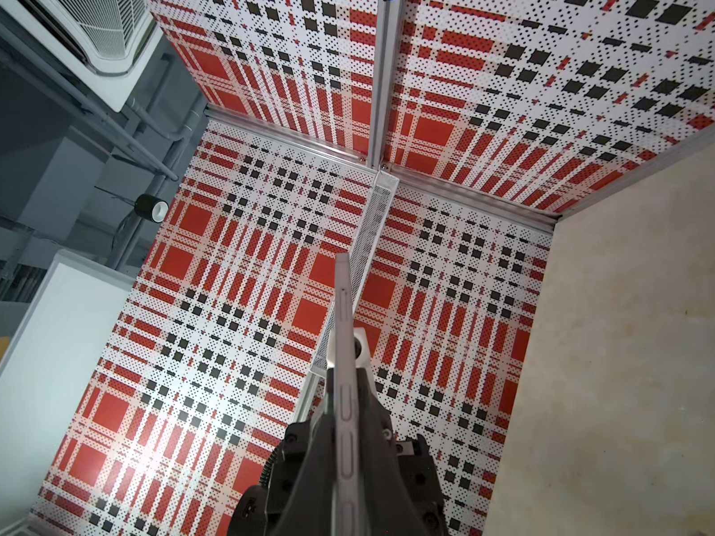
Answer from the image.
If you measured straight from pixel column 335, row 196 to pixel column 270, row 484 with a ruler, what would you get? 74.9 cm
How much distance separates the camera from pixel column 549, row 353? 58.8 cm
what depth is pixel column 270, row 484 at 8.4 cm
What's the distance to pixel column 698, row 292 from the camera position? 36.4 cm
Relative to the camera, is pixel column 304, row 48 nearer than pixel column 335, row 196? yes
